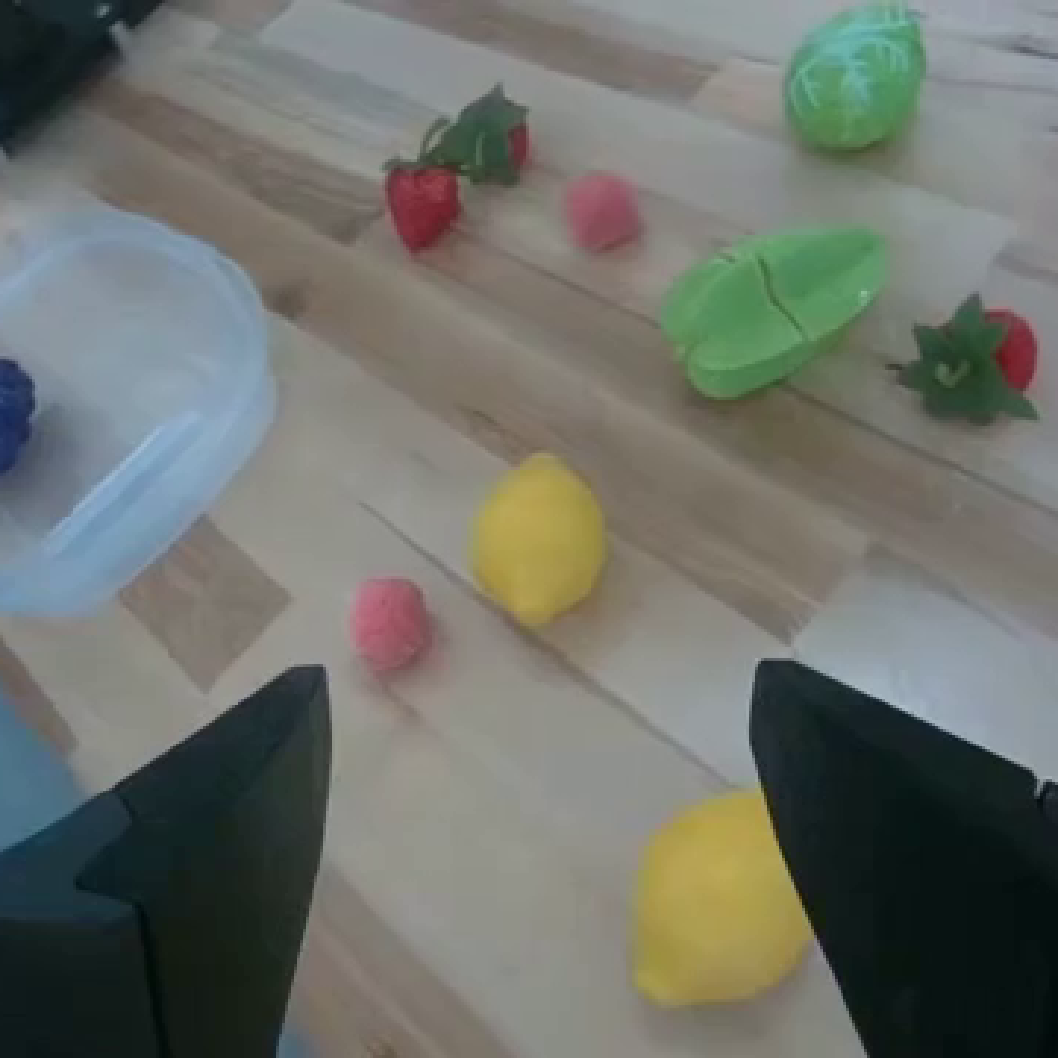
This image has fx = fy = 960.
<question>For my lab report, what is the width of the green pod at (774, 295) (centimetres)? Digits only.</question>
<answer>4.5</answer>
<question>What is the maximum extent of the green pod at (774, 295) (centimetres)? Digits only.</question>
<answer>7.7</answer>
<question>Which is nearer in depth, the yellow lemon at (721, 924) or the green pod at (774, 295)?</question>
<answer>yellow lemon</answer>
